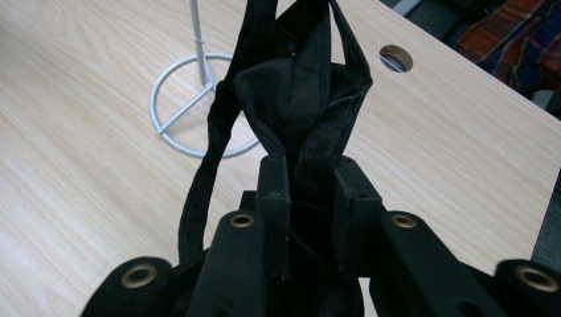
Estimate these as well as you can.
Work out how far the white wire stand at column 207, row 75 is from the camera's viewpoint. 30.3 centimetres
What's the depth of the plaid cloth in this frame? 82.9 centimetres
